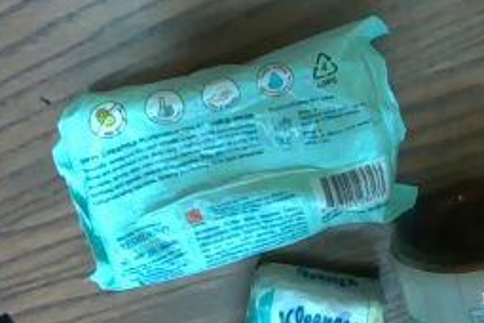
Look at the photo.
<question>On screen, must the teal packet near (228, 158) move down or up to reach the teal wipes pack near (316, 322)?</question>
<answer>down</answer>
<question>Moving the teal packet horizontally to reach the teal wipes pack: right or left?</question>
<answer>right</answer>
<question>Is the teal packet less than 15cm wide?</question>
<answer>Yes</answer>
